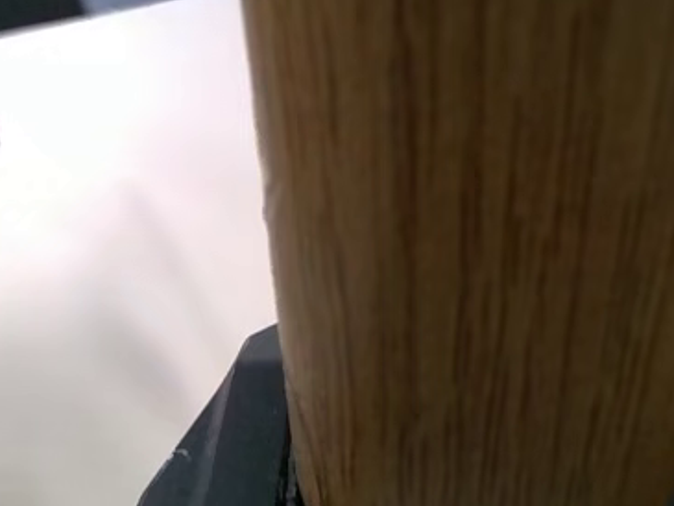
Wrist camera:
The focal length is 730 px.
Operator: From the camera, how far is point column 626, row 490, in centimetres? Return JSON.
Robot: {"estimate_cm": 5.6}
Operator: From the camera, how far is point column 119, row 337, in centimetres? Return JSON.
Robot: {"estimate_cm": 26.6}
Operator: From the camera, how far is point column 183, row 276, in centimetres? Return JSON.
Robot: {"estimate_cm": 29.7}
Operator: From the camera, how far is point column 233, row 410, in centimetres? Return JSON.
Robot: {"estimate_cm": 6.7}
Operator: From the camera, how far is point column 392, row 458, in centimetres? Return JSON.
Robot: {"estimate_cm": 5.5}
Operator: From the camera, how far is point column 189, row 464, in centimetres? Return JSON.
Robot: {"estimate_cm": 6.4}
